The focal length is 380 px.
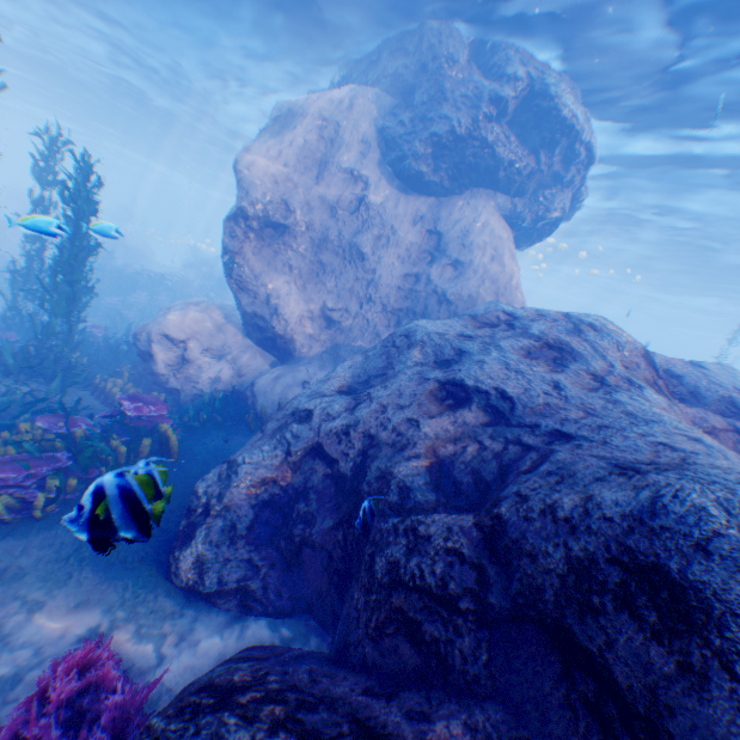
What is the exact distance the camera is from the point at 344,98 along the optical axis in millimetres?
11516

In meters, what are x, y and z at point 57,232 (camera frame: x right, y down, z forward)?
(-5.02, -2.21, 6.10)

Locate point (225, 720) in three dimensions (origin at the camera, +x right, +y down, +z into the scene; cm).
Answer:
(-103, 249, 272)

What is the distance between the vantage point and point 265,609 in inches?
182

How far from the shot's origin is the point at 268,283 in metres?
10.2

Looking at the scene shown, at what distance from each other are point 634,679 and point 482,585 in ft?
3.79

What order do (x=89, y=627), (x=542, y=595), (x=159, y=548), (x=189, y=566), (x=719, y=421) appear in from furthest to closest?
(x=719, y=421), (x=159, y=548), (x=189, y=566), (x=89, y=627), (x=542, y=595)

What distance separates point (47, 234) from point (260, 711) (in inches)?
282

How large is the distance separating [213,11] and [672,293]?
1699 inches

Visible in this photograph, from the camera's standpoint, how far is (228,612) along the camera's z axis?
4.48 m

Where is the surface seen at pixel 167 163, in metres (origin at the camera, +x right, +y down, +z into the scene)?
(-24.02, -24.59, 45.19)

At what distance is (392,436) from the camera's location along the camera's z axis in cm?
542

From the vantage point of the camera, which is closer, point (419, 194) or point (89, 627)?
point (89, 627)

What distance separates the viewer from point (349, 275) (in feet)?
36.1

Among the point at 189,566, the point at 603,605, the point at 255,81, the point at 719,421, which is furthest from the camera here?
the point at 255,81

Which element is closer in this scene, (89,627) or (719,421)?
(89,627)

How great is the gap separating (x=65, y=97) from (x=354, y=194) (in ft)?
112

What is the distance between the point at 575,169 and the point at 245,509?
13.1 m

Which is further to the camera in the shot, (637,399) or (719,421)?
(719,421)

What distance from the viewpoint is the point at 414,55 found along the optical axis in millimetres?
11734

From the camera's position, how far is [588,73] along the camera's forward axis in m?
11.4

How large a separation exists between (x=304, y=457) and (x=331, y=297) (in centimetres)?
606

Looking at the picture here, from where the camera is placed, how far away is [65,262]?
28.0 feet
